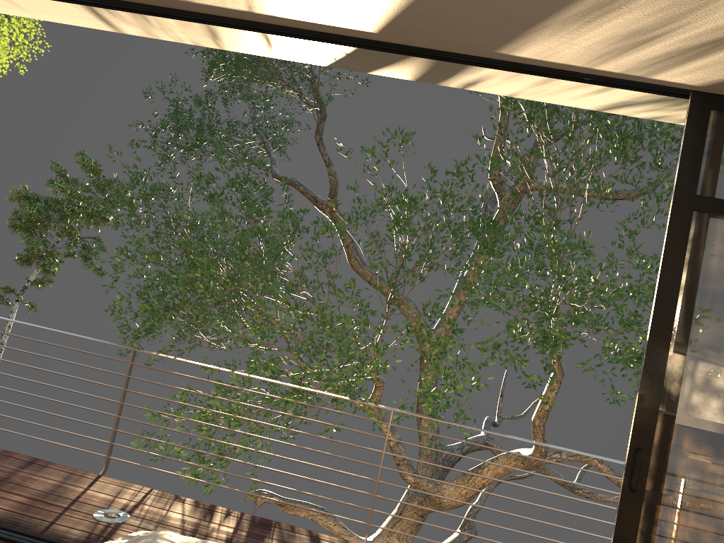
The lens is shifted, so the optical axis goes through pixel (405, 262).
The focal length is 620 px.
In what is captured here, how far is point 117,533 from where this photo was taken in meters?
3.01

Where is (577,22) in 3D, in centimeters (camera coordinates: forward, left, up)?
(208, -57, 80)

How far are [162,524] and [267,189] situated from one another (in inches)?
277

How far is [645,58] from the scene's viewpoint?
231 centimetres

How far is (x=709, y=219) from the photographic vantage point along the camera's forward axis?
2544mm

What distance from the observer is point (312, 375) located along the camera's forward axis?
6415 millimetres

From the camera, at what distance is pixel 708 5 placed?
68.9 inches

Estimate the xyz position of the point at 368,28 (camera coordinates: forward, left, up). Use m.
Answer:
(2.62, 0.16, 0.98)

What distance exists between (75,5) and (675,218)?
312cm

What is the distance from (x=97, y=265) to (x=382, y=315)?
1677 cm

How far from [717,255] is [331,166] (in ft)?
28.7

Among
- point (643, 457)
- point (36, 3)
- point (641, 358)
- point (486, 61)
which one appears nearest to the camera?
point (643, 457)

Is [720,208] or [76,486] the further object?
[76,486]

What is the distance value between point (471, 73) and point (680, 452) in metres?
1.94

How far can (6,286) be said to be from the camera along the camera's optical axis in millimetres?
20019

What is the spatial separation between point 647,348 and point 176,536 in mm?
1835

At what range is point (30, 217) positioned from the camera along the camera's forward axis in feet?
67.5

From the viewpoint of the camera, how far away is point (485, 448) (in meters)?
12.3

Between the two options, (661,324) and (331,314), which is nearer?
(661,324)

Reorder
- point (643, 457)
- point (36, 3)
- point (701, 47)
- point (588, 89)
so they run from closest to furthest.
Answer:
point (701, 47) → point (643, 457) → point (588, 89) → point (36, 3)

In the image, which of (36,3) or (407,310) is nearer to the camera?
(36,3)

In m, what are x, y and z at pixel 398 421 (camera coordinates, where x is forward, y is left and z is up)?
(6.48, 0.08, -1.65)

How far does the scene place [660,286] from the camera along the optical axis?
253cm
